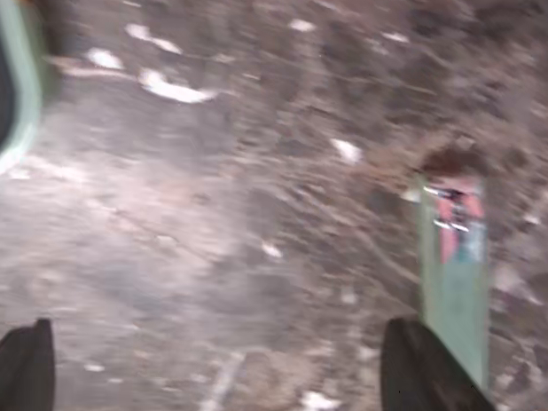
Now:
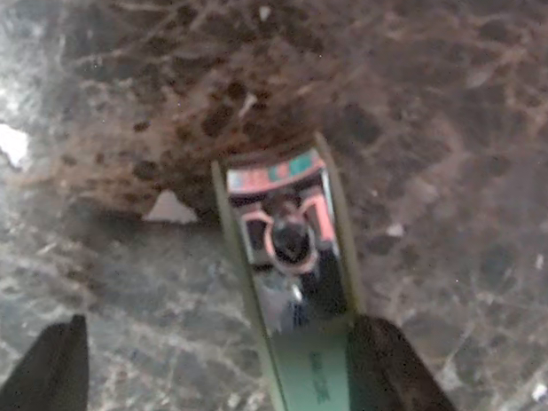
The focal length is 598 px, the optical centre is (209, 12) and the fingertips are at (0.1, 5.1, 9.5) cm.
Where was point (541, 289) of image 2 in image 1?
out of view
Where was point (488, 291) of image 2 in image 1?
out of view
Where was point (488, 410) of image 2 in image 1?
out of view
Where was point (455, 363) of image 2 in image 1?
out of view
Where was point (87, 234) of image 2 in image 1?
[374, 205]
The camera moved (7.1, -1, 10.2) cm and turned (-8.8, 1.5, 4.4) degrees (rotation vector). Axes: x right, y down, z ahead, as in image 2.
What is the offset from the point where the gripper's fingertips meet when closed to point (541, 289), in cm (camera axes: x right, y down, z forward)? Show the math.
In image 1: out of view, so can't triangulate
Estimated depth ≈ 10.7 cm
Right of the camera ≈ 6.0 cm
Down from the camera ≈ 4.6 cm
From the fingertips = (right, down, depth) - fingertips = (6.0, 4.6, 10.7) - (0.1, 5.1, 9.5) = (5.9, -0.5, 1.2) cm
Between the fingers? no
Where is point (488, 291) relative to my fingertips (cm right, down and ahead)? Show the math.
In image 1: out of view, so can't triangulate
Estimated depth ≈ 10.7 cm
Right of the camera ≈ 5.0 cm
Down from the camera ≈ 4.7 cm
From the fingertips = (right, down, depth) - fingertips = (5.0, 4.7, 10.7) - (0.1, 5.1, 9.5) = (4.9, -0.4, 1.2) cm
Between the fingers? maybe
